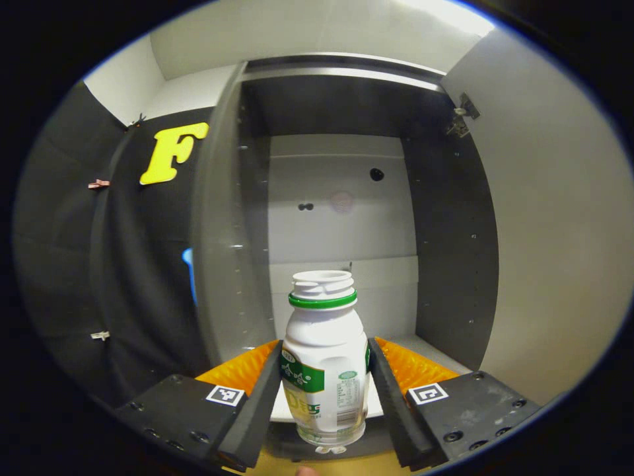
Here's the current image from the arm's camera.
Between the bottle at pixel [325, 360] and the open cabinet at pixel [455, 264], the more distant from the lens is the open cabinet.
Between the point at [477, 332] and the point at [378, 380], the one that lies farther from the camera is the point at [477, 332].
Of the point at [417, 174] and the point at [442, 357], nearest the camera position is the point at [442, 357].
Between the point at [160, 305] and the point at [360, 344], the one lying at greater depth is the point at [160, 305].
